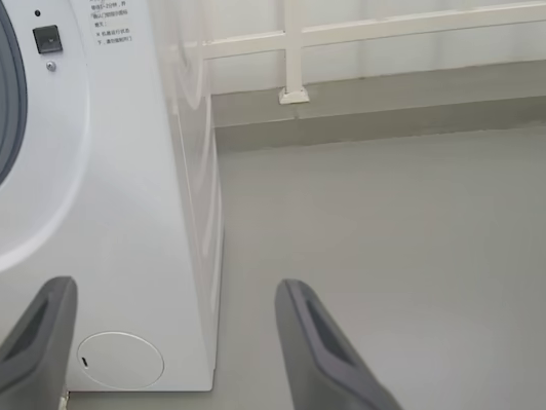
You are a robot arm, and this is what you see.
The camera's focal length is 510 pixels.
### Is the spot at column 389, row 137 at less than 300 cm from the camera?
Yes

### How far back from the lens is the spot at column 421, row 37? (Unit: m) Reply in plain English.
The spot at column 421, row 37 has a depth from the camera of 1.503 m.

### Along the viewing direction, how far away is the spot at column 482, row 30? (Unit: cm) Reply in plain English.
The camera is separated from the spot at column 482, row 30 by 150.0 cm.

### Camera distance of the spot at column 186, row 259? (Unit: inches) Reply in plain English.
The camera is separated from the spot at column 186, row 259 by 20.6 in.

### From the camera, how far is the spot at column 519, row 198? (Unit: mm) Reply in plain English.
In camera coordinates, the spot at column 519, row 198 has a depth of 1063 mm.

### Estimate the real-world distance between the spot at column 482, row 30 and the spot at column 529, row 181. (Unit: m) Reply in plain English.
In the real scene, the spot at column 482, row 30 and the spot at column 529, row 181 are separated by 0.562 m, point to point.

